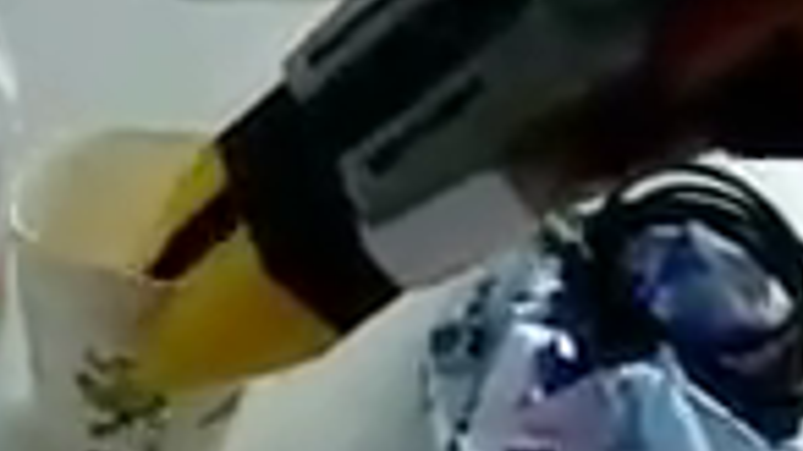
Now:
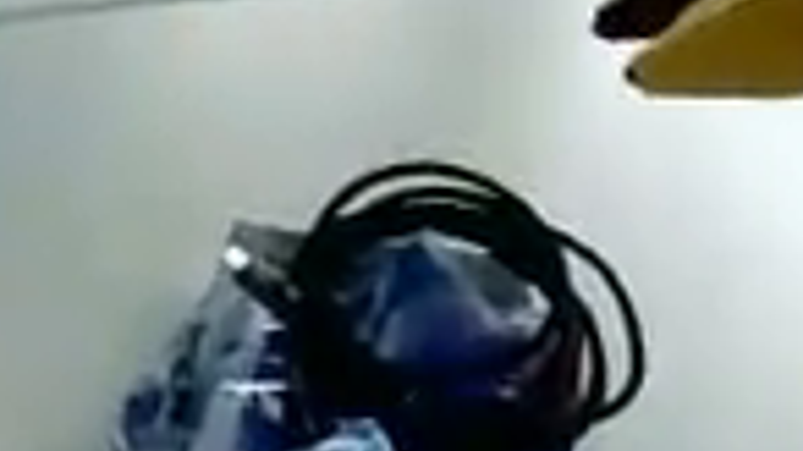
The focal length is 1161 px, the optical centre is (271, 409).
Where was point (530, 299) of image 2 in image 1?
[774, 296]
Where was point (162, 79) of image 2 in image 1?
hidden
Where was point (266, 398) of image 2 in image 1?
[557, 340]
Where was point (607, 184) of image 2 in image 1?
out of view
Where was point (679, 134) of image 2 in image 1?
out of view
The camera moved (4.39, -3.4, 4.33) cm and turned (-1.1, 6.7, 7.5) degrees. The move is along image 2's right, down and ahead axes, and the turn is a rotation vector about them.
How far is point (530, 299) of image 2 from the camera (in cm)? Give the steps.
Match in image 1: (774, 296)
Lens distortion: too large to triangulate
Estimated depth ≈ 35.3 cm
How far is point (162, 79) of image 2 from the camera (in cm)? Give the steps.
Match in image 1: hidden, so can't triangulate
Estimated depth ≈ 49.4 cm
